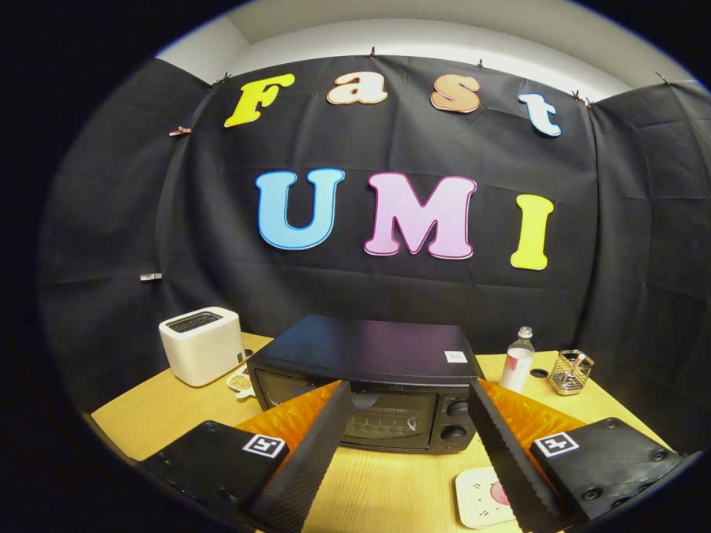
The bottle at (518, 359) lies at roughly 43.2 centimetres from the camera.
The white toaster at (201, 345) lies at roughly 48.1 centimetres from the camera.
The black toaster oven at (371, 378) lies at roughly 28.6 centimetres from the camera.
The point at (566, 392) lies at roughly 37.2 centimetres from the camera.
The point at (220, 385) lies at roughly 50.2 centimetres from the camera.
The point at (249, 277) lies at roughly 89.8 centimetres from the camera.
